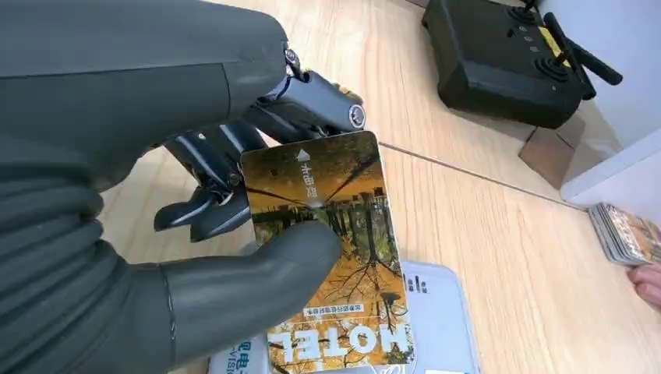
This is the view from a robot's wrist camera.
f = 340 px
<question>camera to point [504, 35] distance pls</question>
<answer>It's roughly 35.2 cm from the lens.</answer>
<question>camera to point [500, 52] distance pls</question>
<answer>It's roughly 32.7 cm from the lens.</answer>
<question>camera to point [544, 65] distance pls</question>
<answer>It's roughly 32.1 cm from the lens.</answer>
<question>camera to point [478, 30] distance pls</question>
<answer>It's roughly 34.6 cm from the lens.</answer>
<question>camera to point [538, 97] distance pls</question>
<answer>It's roughly 30.8 cm from the lens.</answer>
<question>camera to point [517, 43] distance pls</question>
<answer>It's roughly 34.6 cm from the lens.</answer>
